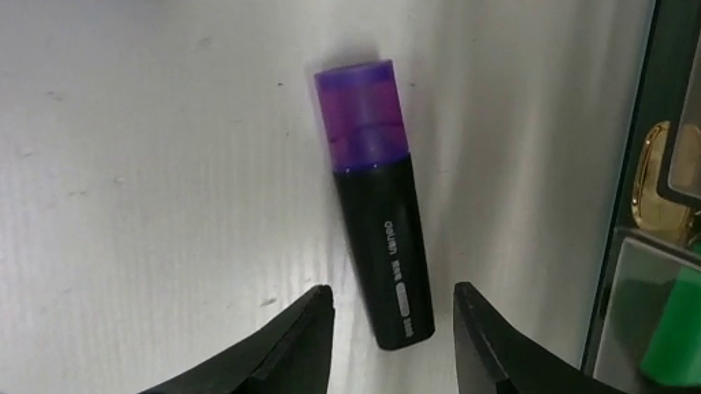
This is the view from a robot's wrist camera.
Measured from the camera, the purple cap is 6.8 inches away.
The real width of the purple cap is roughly 1.0 inches.
